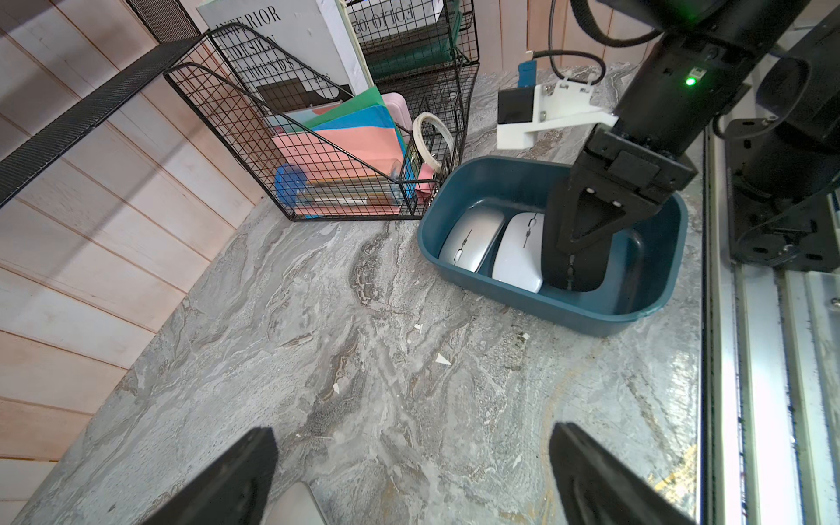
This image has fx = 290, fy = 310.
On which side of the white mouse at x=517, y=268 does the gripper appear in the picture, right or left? left
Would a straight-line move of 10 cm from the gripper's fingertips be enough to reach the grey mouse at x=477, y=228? No
